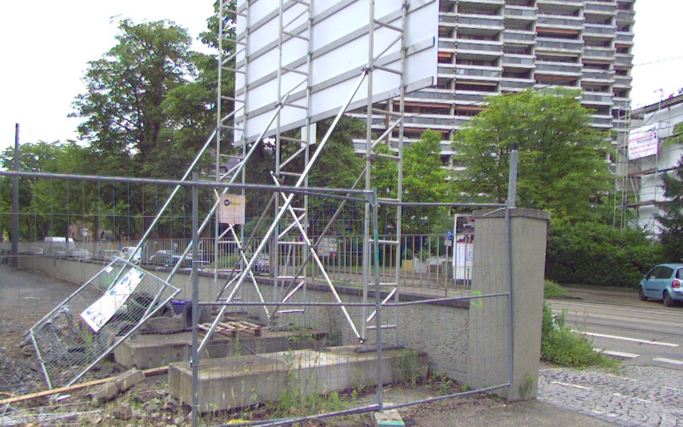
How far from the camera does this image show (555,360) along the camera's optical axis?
8.89 meters

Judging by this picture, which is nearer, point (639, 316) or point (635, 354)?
point (635, 354)

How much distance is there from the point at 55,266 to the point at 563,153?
2591 cm

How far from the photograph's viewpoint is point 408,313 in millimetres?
6998

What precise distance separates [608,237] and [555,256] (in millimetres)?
3309

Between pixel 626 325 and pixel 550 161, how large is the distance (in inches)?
635

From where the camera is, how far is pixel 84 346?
695 centimetres

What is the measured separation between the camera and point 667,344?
36.9 ft

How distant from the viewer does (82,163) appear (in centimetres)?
2471

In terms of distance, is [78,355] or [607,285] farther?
[607,285]

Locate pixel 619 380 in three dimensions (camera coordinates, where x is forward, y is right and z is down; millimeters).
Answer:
(7270, 3534, 2071)

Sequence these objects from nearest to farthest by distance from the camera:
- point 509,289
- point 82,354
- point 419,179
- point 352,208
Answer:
point 509,289 < point 82,354 < point 352,208 < point 419,179

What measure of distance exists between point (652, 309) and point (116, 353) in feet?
56.2

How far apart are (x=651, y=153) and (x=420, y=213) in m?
26.3

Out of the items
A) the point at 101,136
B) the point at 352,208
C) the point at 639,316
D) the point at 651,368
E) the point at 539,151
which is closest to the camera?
the point at 651,368

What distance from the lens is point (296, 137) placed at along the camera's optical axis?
838cm

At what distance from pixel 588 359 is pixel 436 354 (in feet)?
12.9

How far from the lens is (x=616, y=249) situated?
3017 centimetres

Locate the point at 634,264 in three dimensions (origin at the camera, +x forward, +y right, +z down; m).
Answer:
(31.23, 15.66, 2.73)

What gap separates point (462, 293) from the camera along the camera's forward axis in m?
5.53

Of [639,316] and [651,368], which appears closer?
[651,368]

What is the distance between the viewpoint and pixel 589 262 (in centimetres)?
3112

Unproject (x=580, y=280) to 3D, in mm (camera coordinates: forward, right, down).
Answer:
(31584, 13066, 3637)
